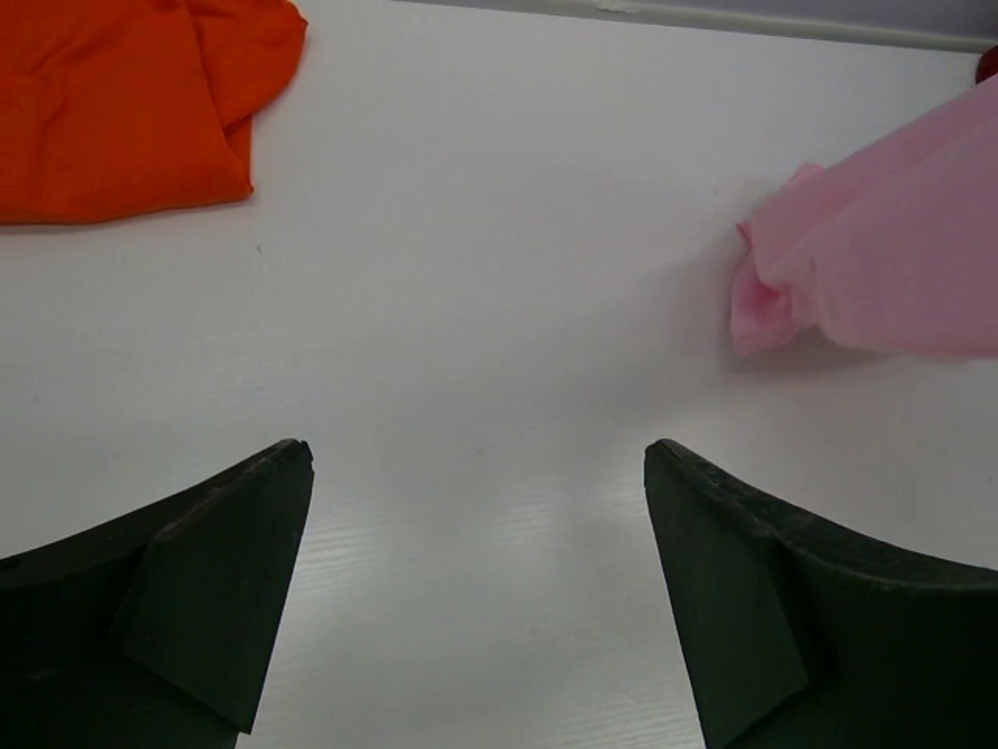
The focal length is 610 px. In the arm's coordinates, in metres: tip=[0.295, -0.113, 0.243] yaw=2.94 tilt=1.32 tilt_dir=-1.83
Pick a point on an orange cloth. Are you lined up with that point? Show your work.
Orange cloth: pixel (130, 97)
Spot straight below the gripper: (412, 569)
Error right in the image: about -0.202 m
Error up in the image: about 0.286 m
Image right, in the arm's axes = (cos(yaw), sin(yaw)) = (cos(2.94), sin(2.94)) = (-0.980, 0.200)
Image up, in the arm's axes = (-sin(yaw), cos(yaw)) = (-0.200, -0.980)
Move = error right * image right + error up * image up = -0.202 * (-0.980, 0.200) + 0.286 * (-0.200, -0.980) = (0.141, -0.321) m
Target = tip + move = (0.295, -0.113) + (0.141, -0.321) = (0.436, -0.434) m
Distance to move = sqrt(0.141^2 + (-0.321)^2) = 0.351 m
Lined up (within 0.02 m)? 0.351 >= 0.02, so no
